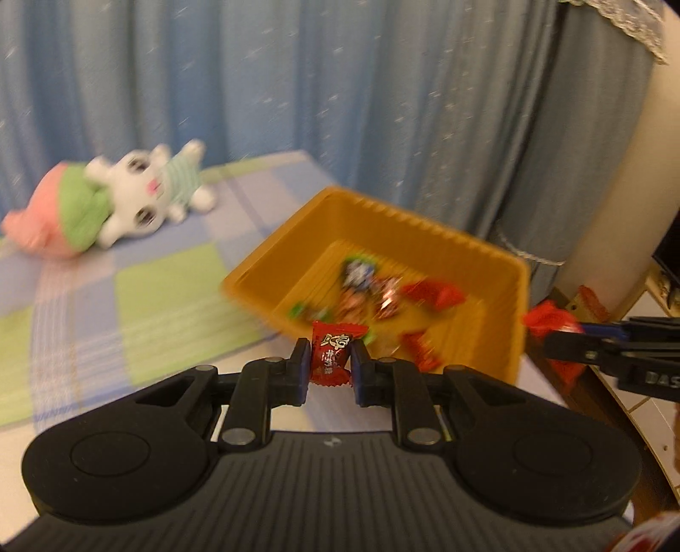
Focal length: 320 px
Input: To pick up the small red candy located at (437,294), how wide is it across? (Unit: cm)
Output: About 3cm.
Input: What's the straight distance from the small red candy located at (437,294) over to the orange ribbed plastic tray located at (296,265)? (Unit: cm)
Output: About 16cm.
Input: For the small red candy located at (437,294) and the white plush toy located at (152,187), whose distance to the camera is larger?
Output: The white plush toy.
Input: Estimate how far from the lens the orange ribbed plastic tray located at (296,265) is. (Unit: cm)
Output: About 36cm.
